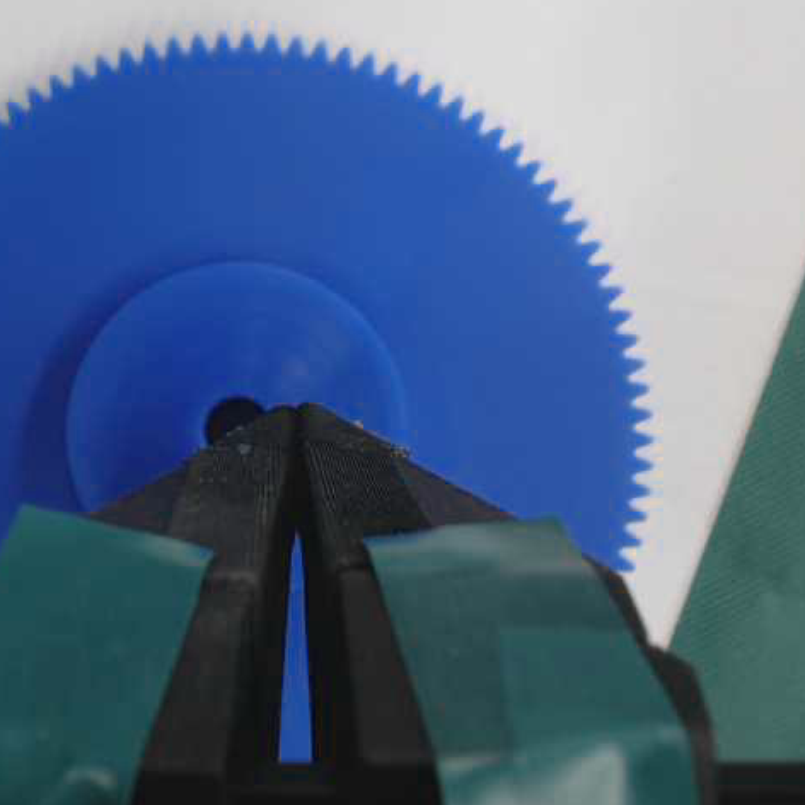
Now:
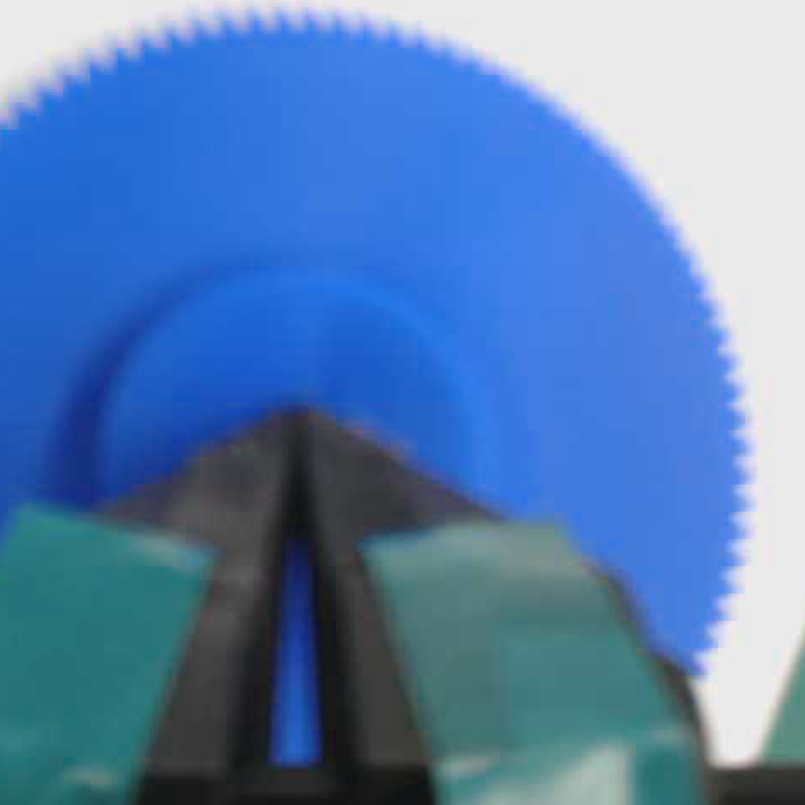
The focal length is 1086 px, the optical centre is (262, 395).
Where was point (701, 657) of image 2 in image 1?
hidden
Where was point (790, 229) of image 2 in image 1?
[621, 260]
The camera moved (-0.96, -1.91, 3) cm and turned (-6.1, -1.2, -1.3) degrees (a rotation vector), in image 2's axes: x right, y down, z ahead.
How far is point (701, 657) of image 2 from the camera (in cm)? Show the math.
In image 1: hidden, so can't triangulate
Depth by eye ≈ 15.0 cm
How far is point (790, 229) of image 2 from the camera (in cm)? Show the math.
In image 1: (621, 260)
Lens distortion: small
Corrected for the turn = (621, 260) rotated by (6.1, 1.2, 1.3) degrees = (658, 148)
Shift in x = 658 − 790 = -132 px
Pixels from centre = 658 − 262 = 396 px
Depth = (focal length × move right − pixels from centre × move ahead) / shift = (1086 × (-0.96) − 396 × 3) / (-132) = (-1042.56 − 1188) / (-132) = -2230.56 / (-132) = 16.9 cm
